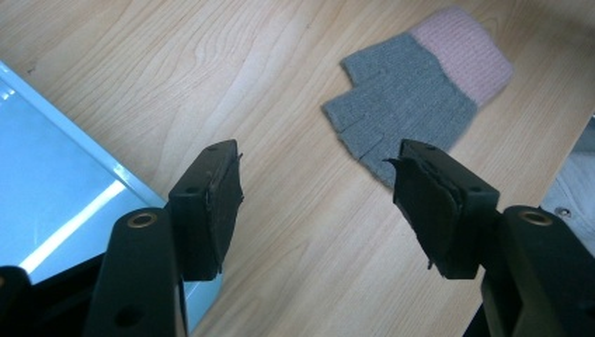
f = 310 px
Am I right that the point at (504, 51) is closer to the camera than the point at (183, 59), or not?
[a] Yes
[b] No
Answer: [b] No
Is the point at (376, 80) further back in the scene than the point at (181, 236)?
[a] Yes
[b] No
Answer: [a] Yes
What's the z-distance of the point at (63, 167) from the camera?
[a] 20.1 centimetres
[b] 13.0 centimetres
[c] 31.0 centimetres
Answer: [a] 20.1 centimetres
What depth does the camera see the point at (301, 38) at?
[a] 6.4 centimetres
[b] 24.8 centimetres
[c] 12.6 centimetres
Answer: [b] 24.8 centimetres
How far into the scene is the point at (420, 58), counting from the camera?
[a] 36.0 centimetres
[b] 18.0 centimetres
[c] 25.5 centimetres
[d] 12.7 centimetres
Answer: [c] 25.5 centimetres
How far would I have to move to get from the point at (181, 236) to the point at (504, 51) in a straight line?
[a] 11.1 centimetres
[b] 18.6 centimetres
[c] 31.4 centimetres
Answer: [c] 31.4 centimetres
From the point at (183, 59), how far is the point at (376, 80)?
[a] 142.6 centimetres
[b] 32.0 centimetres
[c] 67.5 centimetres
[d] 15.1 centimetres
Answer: [d] 15.1 centimetres
